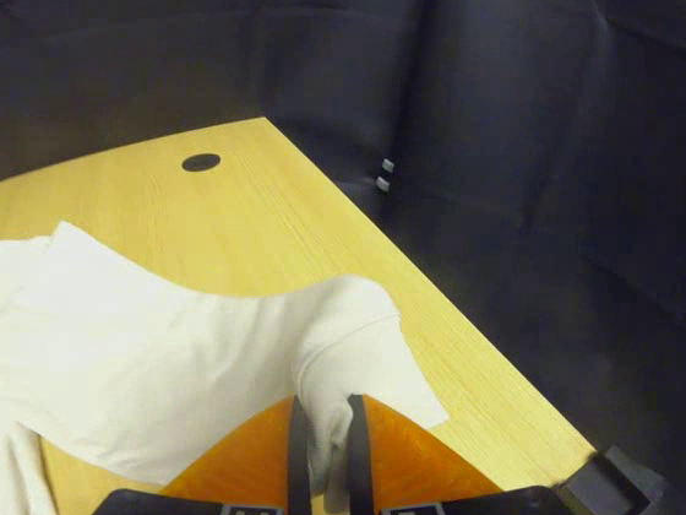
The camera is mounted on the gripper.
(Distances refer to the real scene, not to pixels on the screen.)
Kindly provide the distance between the spot at (532, 169) and the spot at (412, 339). Roughly is fine. Say it as you would aloud. -> forty centimetres
Give me the difference in range between the spot at (573, 172) and the spot at (412, 339), the first being farther. Roughly is fine. Say it as you would aloud. -> nineteen centimetres
Which one is less deep in the scene, the spot at (181, 98) or the spot at (272, 204)? -> the spot at (272, 204)
